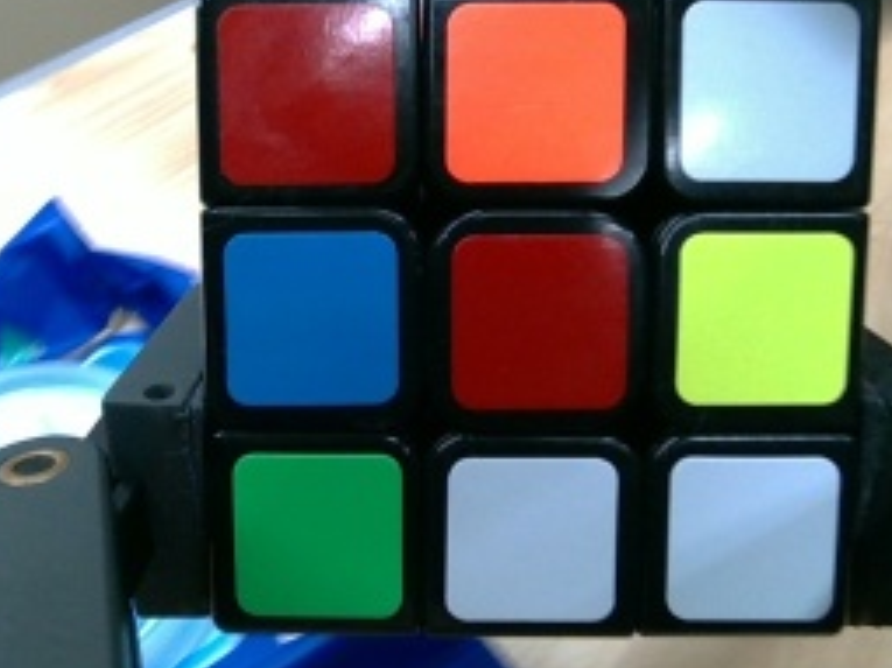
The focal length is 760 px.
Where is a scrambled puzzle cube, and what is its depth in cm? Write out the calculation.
Location: (536, 169)
Edge pixels: (208, 306), (858, 306)
Size in pixels = 858 - 208 = 650 px
True size ≈ 5.9 cm
Distance from the camera = focal length × true size / size in pixels = 760 × 5.9 / 650 = 6.9 cm
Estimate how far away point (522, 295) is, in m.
0.068
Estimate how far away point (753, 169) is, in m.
0.066
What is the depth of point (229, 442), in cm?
7.2
